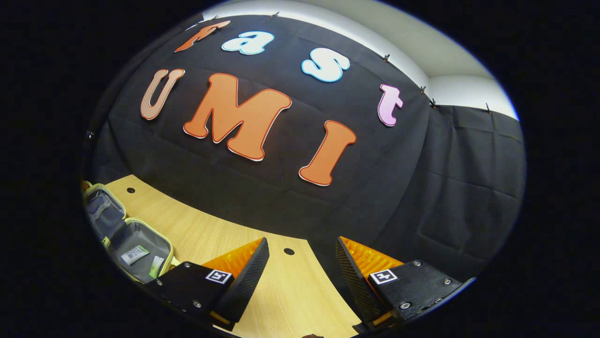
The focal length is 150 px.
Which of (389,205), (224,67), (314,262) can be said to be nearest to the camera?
(224,67)

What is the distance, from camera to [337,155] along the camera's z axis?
2.029 ft

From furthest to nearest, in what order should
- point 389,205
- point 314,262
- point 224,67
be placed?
point 389,205, point 314,262, point 224,67

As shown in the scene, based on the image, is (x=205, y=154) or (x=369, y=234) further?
(x=369, y=234)

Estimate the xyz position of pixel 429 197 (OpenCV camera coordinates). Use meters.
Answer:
(0.755, 0.163, 0.642)

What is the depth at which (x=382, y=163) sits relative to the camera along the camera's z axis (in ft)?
2.247

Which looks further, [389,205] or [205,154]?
[389,205]

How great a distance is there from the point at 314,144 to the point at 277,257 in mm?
550

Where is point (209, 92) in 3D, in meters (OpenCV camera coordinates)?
(-0.356, -0.356, 0.427)

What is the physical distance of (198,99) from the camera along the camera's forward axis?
16.70 inches

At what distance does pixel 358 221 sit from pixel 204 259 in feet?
2.513

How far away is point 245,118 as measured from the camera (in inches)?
19.40

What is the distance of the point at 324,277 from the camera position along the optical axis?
18.92 inches

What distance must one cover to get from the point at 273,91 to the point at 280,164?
322mm

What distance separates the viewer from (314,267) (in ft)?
1.775

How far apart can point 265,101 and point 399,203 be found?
959mm

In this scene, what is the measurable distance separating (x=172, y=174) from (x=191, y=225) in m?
0.263

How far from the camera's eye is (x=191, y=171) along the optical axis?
0.508 metres

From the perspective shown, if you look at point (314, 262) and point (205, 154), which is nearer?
point (205, 154)

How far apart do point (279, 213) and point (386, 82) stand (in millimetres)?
933

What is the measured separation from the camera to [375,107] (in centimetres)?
59.1

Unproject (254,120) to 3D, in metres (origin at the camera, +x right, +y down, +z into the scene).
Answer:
(-0.172, -0.216, 0.503)

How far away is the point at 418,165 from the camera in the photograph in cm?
74.0
